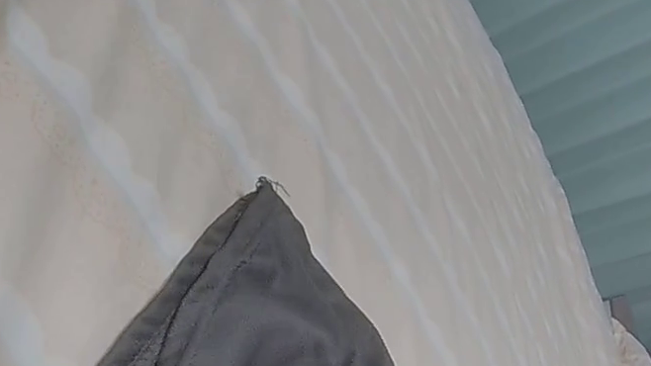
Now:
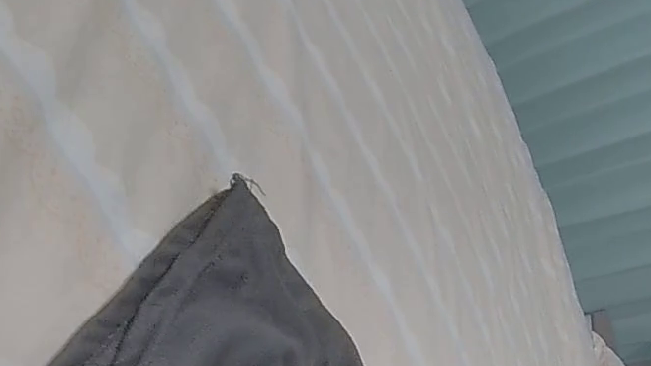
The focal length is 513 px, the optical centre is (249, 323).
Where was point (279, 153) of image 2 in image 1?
[298, 155]
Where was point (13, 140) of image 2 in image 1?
[57, 155]
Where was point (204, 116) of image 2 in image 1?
[228, 123]
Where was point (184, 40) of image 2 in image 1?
[205, 52]
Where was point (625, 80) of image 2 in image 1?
[632, 64]
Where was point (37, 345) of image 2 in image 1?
[90, 343]
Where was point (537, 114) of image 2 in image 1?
[546, 102]
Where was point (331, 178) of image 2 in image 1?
[349, 176]
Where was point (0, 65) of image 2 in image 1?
[40, 85]
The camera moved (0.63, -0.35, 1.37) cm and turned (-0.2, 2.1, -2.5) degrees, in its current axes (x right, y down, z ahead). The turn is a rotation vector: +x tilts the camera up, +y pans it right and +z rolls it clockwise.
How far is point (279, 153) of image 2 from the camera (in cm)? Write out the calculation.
In image 1: (298, 155)
Lens distortion: small
With the camera's turn undone = (298, 155) rotated by (0.2, -2.1, 2.5) degrees = (286, 155)
Shift in x = 286 − 279 = 7 px, too small to triangulate
Depth ≈ 27.5 cm
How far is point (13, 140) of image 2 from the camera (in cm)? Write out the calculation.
In image 1: (57, 155)
Lens distortion: too large to triangulate
Depth ≈ 15.8 cm
